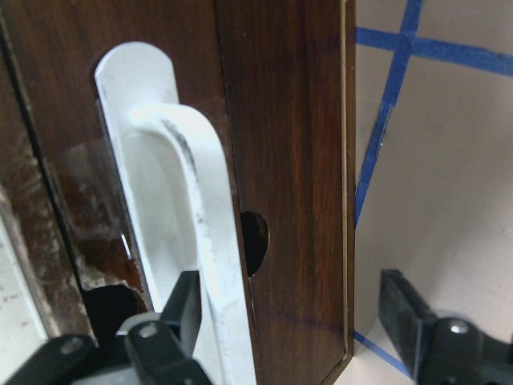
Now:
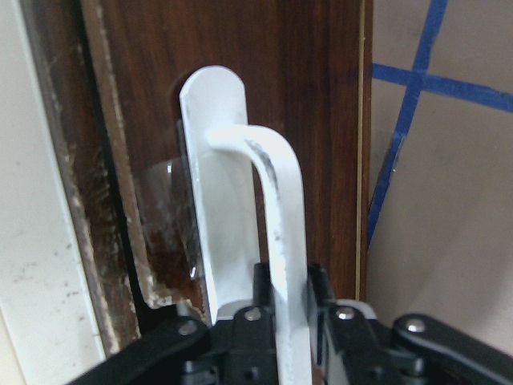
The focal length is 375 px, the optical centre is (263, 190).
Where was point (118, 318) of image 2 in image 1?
[65, 322]
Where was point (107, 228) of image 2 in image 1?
[43, 224]
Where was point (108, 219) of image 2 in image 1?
[43, 214]
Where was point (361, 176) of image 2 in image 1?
[347, 152]
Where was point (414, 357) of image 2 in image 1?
on the gripper
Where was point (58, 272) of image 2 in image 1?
out of view
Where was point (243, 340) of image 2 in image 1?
on the gripper
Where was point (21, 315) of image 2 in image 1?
out of view
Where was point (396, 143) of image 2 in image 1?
[383, 114]
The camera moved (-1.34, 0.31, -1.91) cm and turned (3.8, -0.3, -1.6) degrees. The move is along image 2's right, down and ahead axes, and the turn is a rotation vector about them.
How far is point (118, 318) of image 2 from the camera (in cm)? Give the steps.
Same point in image 1: (65, 322)
Lens distortion: small
Corrected for the turn = (65, 322) rotated by (-3.8, 0.3, 1.6) degrees = (58, 344)
Parallax in x = 58 - 118 = -60 px
Pixels from centre = 58 - 263 = -205 px
Depth = (focal length * move right - pixels from centre * move ahead) / parallax = (375 * (-1.34) - (-205) * (-1.91)) / (-60) = (-502.5 - 391.55) / (-60) = -894.05 / (-60) = 14.9 cm
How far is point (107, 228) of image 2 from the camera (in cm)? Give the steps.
Same point in image 1: (43, 224)
Lens distortion: small
Corrected for the turn = (43, 224) rotated by (-3.8, 0.3, 1.6) degrees = (43, 243)
Parallax in x = 43 - 107 = -64 px
Pixels from centre = 43 - 263 = -220 px
Depth = (focal length * move right - pixels from centre * move ahead) / parallax = (375 * (-1.34) - (-220) * (-1.91)) / (-64) = (-502.5 - 420.2) / (-64) = -922.7 / (-64) = 14.4 cm
